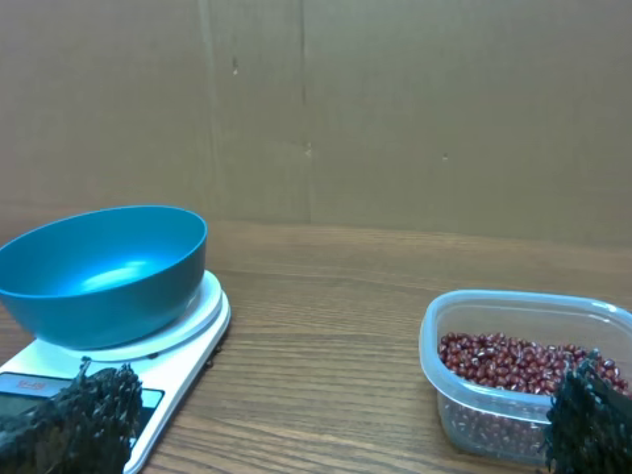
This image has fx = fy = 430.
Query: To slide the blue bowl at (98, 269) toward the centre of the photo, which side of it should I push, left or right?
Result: left
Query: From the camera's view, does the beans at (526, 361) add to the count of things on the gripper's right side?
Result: yes
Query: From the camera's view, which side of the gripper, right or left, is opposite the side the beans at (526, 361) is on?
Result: left
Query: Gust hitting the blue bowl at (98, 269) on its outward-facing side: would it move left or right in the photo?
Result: right
